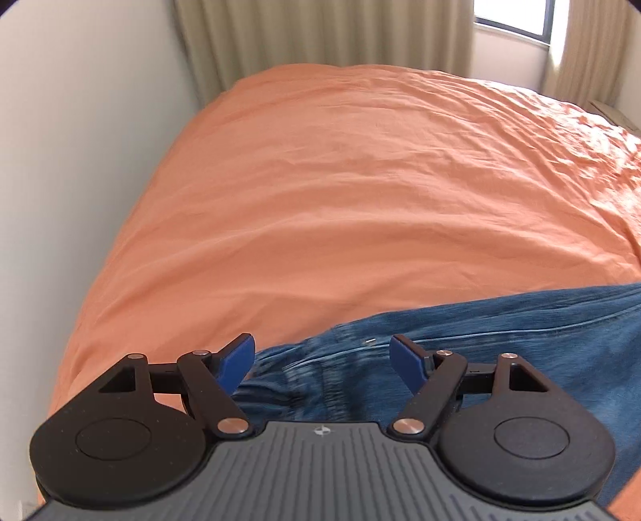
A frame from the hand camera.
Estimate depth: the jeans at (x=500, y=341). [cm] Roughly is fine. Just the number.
23
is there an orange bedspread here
yes
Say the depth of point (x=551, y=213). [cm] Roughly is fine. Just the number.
34
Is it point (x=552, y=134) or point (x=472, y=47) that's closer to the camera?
point (x=552, y=134)
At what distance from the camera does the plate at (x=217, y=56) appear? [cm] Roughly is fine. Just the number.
not visible
